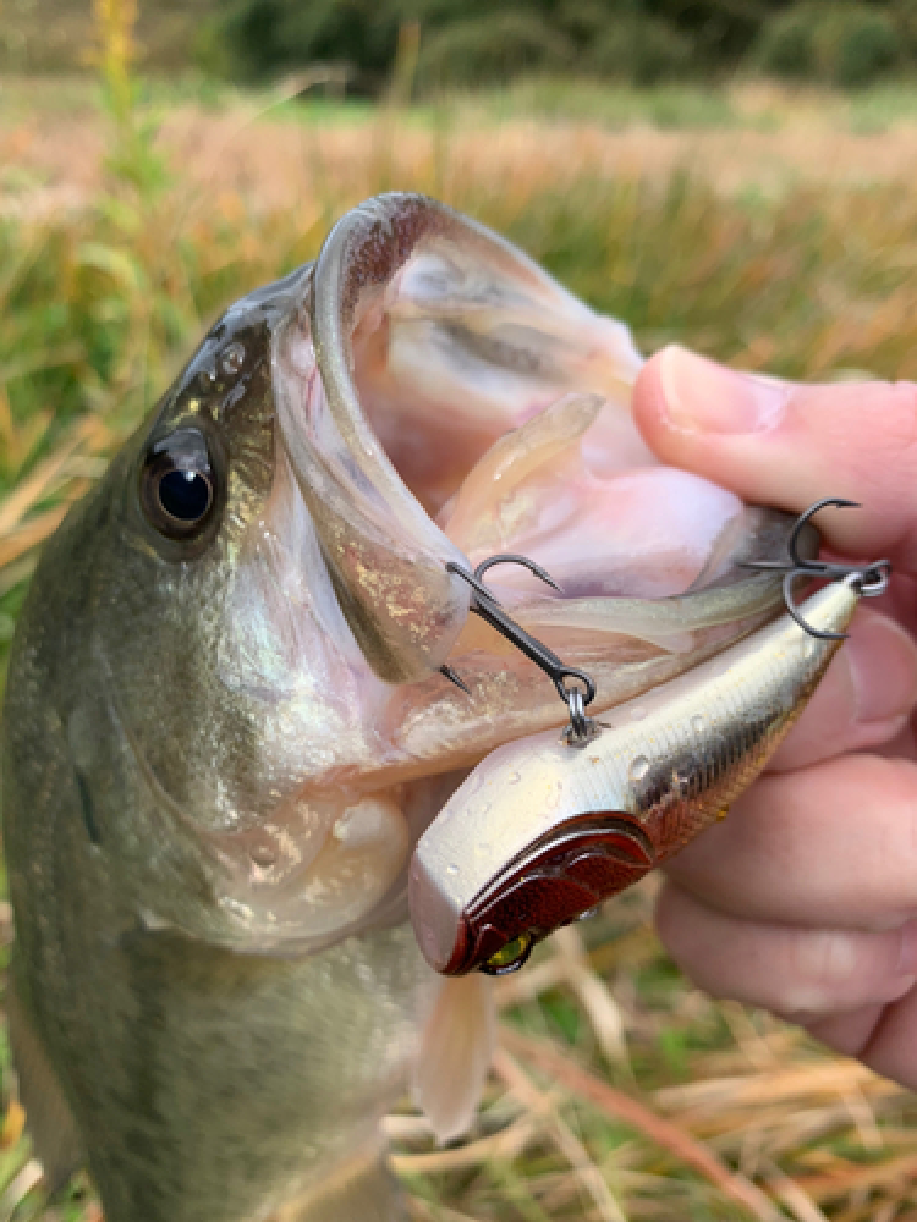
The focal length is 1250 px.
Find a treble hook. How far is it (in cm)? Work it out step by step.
Location: (529, 643)
Endpoints: (453, 560), (595, 731)
Size in the image = √((595 - 453)² + (731 - 560)²) = 222 px
Actual size ≈ 2.3 cm
Depth = focal length · actual size / size in the image = 1250 · 2.3 / 222 = 13.0 cm
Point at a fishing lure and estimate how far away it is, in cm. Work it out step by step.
Location: (617, 778)
Endpoints: (416, 934), (886, 563)
Size in the image = √((886 - 416)² + (934 - 563)²) = 599 px
Actual size ≈ 6.2 cm
Depth = focal length · actual size / size in the image = 1250 · 6.2 / 599 = 12.9 cm
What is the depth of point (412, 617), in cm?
12.8
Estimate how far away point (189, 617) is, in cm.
14.5
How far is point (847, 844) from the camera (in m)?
0.192
